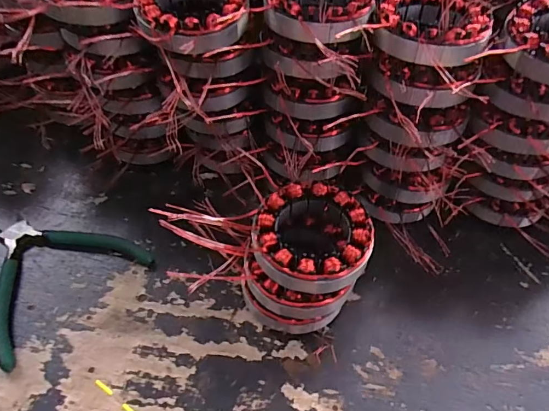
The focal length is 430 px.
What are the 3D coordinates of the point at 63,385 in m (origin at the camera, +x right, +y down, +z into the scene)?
(-0.158, 0.135, 0.325)

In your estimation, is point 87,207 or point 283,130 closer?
point 283,130

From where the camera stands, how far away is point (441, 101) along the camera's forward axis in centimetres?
33.3

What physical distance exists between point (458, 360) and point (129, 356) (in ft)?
0.86

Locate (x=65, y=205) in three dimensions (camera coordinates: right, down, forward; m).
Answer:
(-0.208, 0.000, 0.433)

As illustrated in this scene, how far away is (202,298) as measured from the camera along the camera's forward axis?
37.4 cm

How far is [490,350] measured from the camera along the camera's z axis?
0.35m

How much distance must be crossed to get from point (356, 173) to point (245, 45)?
16.0cm

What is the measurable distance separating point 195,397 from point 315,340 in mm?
103

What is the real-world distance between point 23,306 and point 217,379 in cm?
17.8

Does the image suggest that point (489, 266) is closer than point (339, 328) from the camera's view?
No

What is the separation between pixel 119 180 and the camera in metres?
0.45

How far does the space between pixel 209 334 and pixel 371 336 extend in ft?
0.44

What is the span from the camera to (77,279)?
382 mm

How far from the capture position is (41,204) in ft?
1.42

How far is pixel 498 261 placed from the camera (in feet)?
1.32

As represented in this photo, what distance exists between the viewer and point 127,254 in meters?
0.40

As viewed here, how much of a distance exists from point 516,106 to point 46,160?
1.500 ft

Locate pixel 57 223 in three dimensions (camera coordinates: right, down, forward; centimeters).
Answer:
(-20.9, 1.8, 41.7)

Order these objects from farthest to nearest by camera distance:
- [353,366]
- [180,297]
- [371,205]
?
[371,205] > [180,297] > [353,366]

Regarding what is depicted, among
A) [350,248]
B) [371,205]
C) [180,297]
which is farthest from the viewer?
[371,205]

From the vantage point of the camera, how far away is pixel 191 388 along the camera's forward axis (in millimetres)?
327

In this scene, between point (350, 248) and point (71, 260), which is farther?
point (71, 260)
